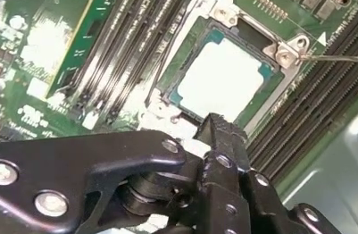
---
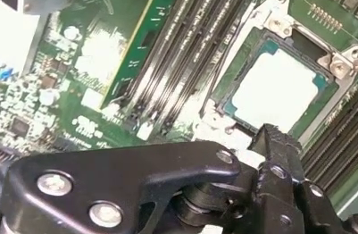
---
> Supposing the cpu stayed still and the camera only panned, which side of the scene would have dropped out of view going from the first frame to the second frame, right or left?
Right
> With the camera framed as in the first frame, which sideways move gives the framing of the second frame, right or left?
Left
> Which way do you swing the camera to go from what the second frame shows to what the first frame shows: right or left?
Right
